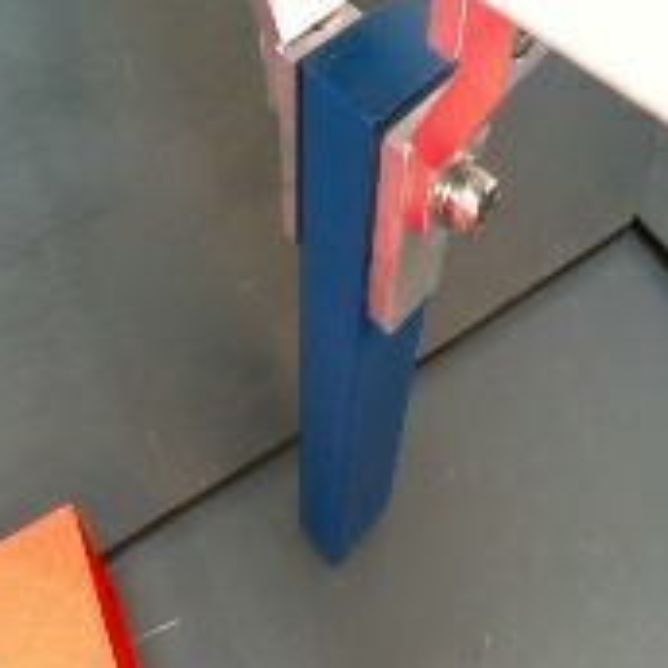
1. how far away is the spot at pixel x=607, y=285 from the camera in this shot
around 0.311 m
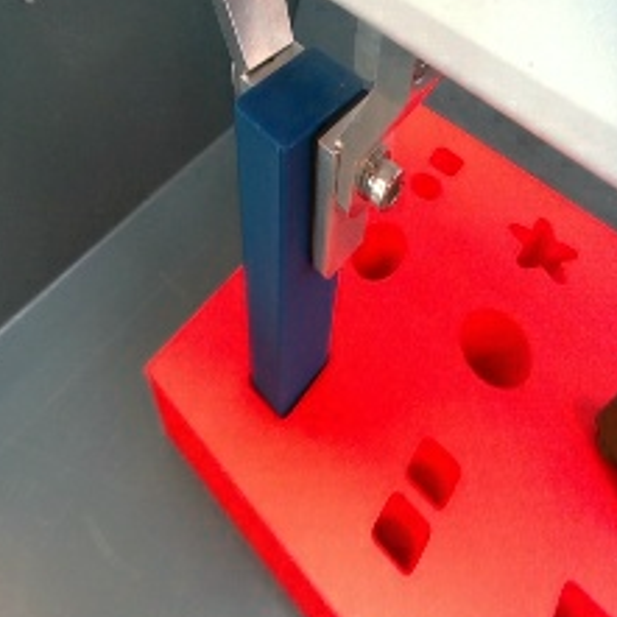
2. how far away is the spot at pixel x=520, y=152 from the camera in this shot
around 0.309 m
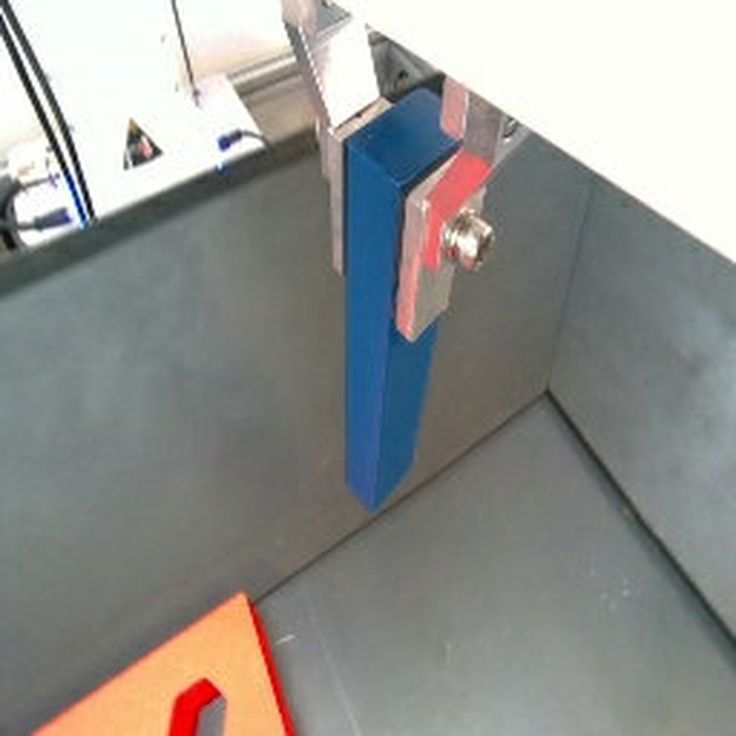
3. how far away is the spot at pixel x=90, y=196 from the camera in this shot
around 0.389 m
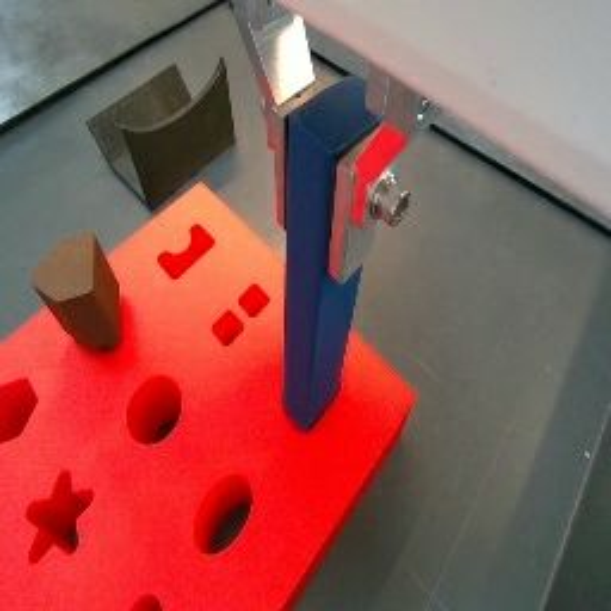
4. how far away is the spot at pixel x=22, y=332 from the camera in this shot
around 0.266 m
